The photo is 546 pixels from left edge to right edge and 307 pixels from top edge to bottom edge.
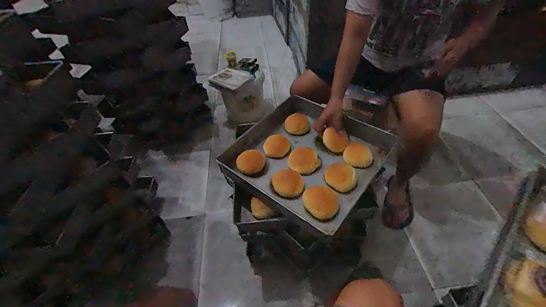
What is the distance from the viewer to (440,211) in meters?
1.049

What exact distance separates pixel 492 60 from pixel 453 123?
20.39 inches

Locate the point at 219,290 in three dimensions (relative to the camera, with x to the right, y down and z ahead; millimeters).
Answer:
(-193, 495, 914)

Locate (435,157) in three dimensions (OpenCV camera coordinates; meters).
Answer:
(0.855, 0.022, 1.331)

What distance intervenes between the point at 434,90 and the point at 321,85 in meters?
0.432

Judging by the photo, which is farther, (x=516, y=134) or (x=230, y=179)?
(x=516, y=134)

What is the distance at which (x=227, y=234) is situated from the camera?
1.053 meters

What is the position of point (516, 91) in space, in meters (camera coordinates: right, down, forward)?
(1.451, -0.368, 1.513)

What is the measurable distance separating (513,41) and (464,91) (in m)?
0.327

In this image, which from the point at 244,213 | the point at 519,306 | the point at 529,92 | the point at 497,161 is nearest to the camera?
the point at 519,306

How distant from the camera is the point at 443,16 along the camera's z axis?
2.622 ft

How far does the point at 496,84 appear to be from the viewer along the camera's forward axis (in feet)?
4.994

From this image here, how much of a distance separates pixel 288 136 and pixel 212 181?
1.629ft

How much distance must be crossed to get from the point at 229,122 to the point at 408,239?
105.2cm

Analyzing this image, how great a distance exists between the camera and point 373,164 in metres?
0.793

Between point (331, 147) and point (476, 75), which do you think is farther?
point (476, 75)

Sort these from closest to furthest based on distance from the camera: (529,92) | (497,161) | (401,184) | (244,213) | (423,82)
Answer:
1. (244,213)
2. (423,82)
3. (401,184)
4. (497,161)
5. (529,92)

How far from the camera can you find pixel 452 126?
1.371m

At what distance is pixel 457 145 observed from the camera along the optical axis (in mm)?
1319

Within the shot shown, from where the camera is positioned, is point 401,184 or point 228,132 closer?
point 401,184

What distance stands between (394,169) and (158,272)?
100.5cm

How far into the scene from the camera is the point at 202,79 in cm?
174.7

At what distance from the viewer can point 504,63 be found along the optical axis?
1.482 m
